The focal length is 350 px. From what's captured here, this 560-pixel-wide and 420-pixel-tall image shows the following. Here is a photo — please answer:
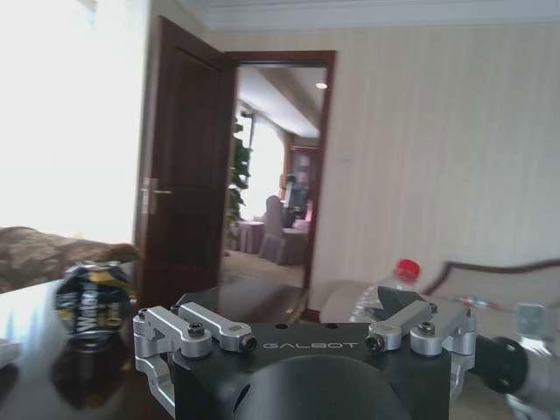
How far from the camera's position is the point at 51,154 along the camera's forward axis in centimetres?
258.6

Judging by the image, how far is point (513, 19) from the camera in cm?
220.1

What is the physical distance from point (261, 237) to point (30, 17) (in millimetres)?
2779

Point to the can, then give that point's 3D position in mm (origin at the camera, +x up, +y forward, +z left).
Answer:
(92, 302), at (-120, 460, 254)

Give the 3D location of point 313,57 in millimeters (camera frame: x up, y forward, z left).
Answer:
(1182, 2602, -248)

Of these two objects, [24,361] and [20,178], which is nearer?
[24,361]

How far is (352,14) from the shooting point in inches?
97.89

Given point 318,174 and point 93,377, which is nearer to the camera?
point 93,377

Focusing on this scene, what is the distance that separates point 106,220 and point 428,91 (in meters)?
2.380

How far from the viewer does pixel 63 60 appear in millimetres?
2599

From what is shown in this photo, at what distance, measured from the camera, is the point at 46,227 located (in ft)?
8.513

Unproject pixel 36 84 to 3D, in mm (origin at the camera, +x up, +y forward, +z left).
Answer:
(911, 2418, 1729)

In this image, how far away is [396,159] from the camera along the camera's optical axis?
247.5 cm

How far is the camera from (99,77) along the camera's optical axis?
2260 millimetres

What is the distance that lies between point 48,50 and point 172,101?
1098 millimetres

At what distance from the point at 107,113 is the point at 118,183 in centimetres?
47.0

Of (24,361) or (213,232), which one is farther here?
(213,232)

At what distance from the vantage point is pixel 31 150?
243.8cm
